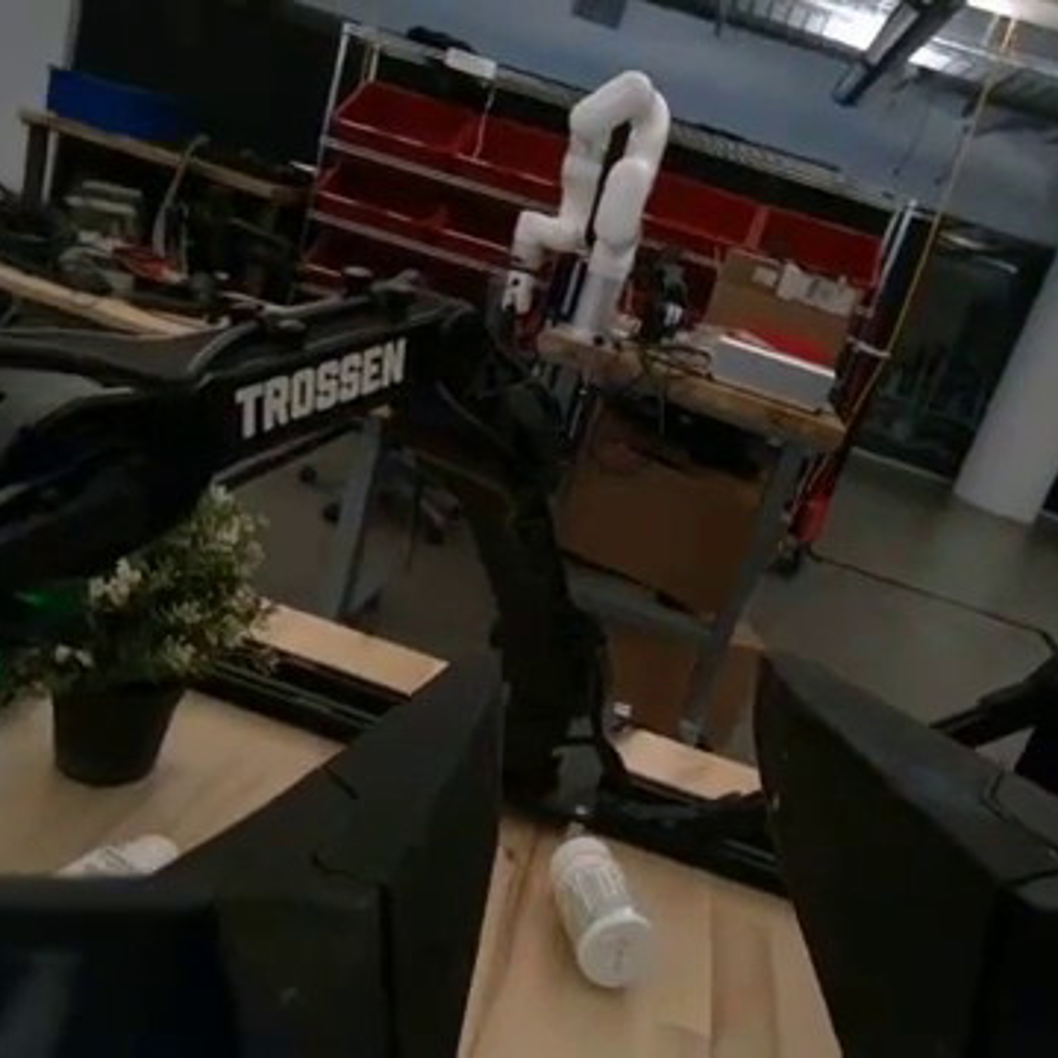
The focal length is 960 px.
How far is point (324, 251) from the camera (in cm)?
445.4
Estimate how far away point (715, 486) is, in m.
2.53
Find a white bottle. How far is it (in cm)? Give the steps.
Position in the image: (615, 938)
Edge pixels: (574, 837), (630, 983)
Size in pixels = √((630 - 574)² + (983 - 837)²) = 156 px
Physical size ≈ 10.2 cm
Distance from the camera = focal length · physical size / size in pixels = 960 · 10.2 / 156 = 62.8 cm
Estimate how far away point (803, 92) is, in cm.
550.0
